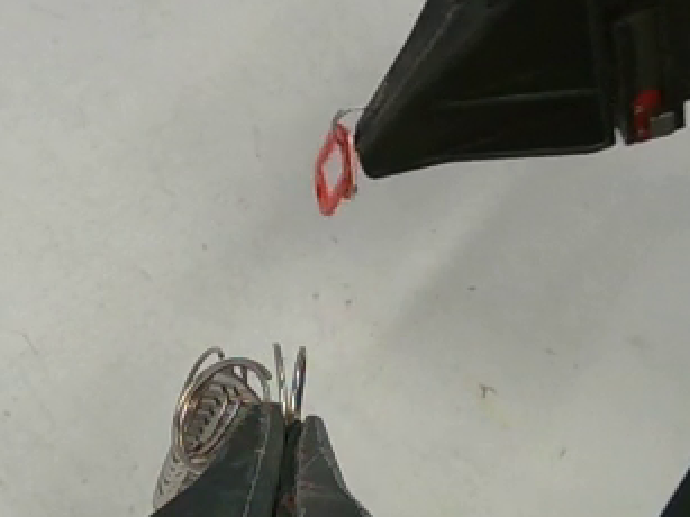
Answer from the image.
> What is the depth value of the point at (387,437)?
43 centimeters
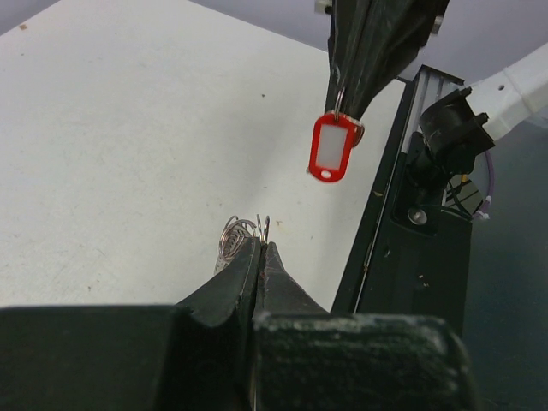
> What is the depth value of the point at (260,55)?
66 centimeters
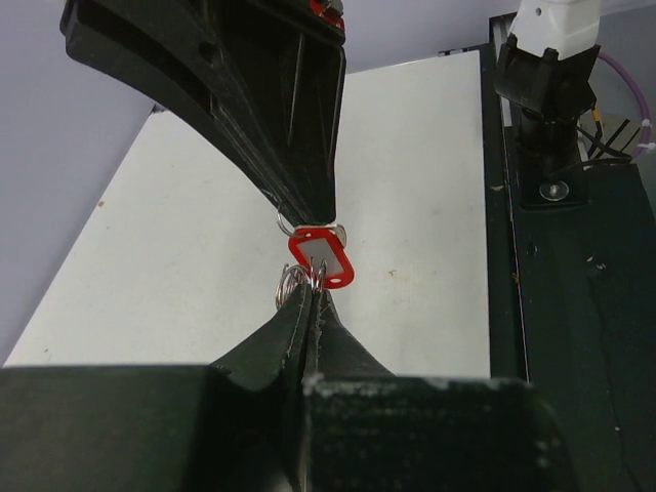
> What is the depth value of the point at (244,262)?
57 centimeters
